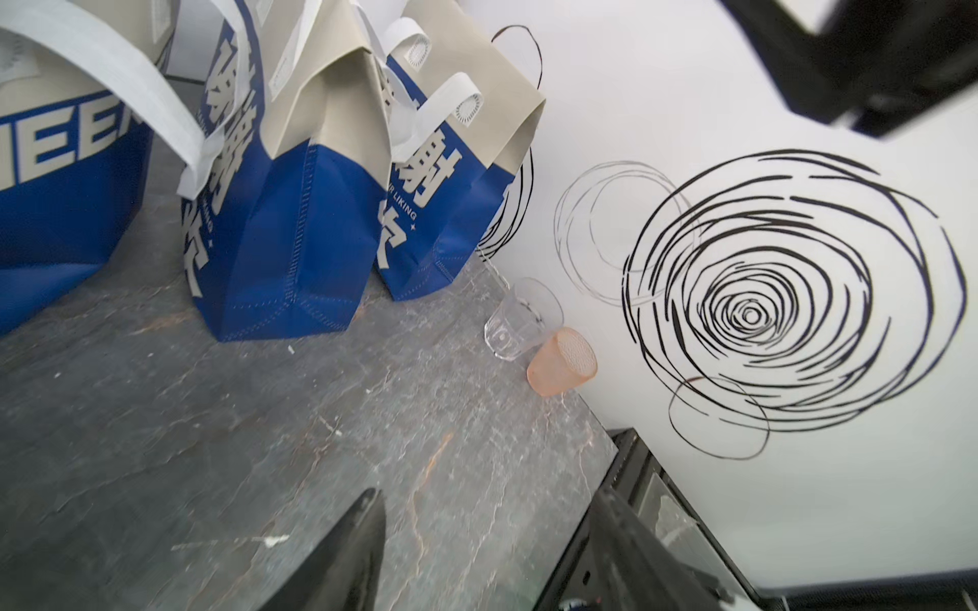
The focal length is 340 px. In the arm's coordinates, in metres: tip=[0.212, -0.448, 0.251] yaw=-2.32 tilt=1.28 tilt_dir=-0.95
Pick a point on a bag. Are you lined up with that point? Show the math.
Bag: at (446, 189)
Spot straight below the gripper: (295, 592)
Gap right in the image ≈ 0.007 m
Gap up in the image ≈ 0.293 m
Image right, in the arm's axes = (cos(yaw), sin(yaw)) = (cos(-2.32), sin(-2.32)) = (-0.681, -0.732)
Image up, in the arm's axes = (-sin(yaw), cos(yaw)) = (0.732, -0.681)
Move = gap right × image right + gap up × image up = 0.007 × (-0.681, -0.732) + 0.293 × (0.732, -0.681) = (0.210, -0.205) m
Goal = tip + move = (0.212, -0.448) + (0.210, -0.205) = (0.422, -0.653) m
Distance to move = √(0.210² + (-0.205)²) = 0.293 m
Lined up (within 0.02 m)? 0.293 ≥ 0.02, so no
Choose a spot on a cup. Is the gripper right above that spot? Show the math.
Cup: at (562, 367)
Spot straight below the gripper: (295, 592)
Gap right in the image ≈ 0.229 m
Gap up in the image ≈ 0.220 m
Image right, in the arm's axes = (cos(yaw), sin(yaw)) = (cos(-2.32), sin(-2.32)) = (-0.681, -0.732)
Image up, in the arm's axes = (-sin(yaw), cos(yaw)) = (0.732, -0.681)
Move = gap right × image right + gap up × image up = 0.229 × (-0.681, -0.732) + 0.220 × (0.732, -0.681) = (0.005, -0.317) m
Goal = tip + move = (0.212, -0.448) + (0.005, -0.317) = (0.217, -0.765) m
Distance to move = √(0.005² + (-0.317)²) = 0.317 m
Lined up (within 0.02 m)? 0.317 ≥ 0.02, so no
